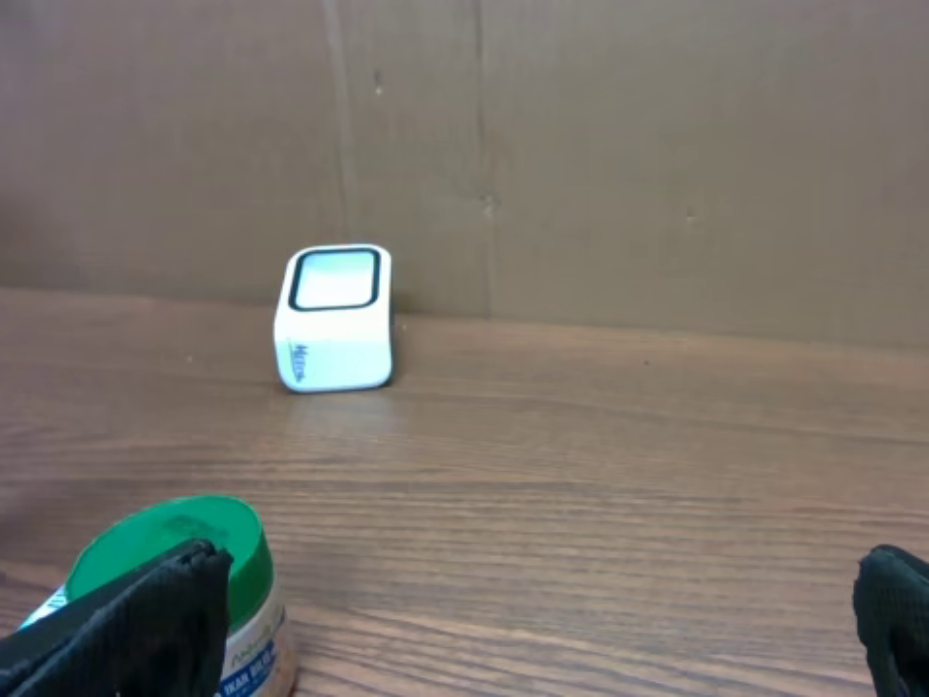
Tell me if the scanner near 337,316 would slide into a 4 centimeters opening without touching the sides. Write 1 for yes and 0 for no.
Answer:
0
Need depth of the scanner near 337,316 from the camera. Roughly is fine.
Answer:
Around 50 centimeters.
